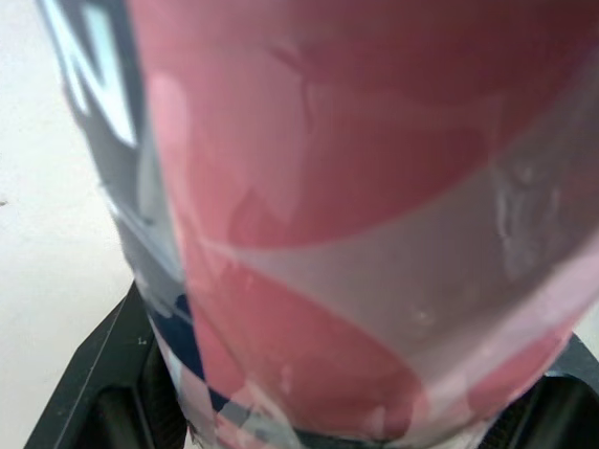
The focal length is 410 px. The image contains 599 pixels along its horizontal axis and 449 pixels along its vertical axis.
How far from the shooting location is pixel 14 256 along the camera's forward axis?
11.7cm

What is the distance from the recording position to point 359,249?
0.278 ft

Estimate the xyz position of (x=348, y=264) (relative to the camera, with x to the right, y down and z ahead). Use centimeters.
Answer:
(0.9, 0.8, 8.1)

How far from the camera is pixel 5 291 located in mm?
114

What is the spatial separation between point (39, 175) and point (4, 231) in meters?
0.019

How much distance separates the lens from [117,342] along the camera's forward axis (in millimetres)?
68

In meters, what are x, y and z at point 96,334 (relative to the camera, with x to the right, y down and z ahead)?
(-0.035, 0.019, 0.070)

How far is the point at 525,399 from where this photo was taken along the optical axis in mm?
71

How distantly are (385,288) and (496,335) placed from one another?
2.0 cm

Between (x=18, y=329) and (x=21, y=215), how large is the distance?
1.32 inches

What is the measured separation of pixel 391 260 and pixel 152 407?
5.1 centimetres

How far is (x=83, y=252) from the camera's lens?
0.116 m

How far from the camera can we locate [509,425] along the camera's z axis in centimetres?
7.2

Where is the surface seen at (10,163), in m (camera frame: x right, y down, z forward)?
(-0.090, -0.019, 0.124)

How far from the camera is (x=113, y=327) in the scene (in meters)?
0.071

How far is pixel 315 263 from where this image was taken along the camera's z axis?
0.262ft

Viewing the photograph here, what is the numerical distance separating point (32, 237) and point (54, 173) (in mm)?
20
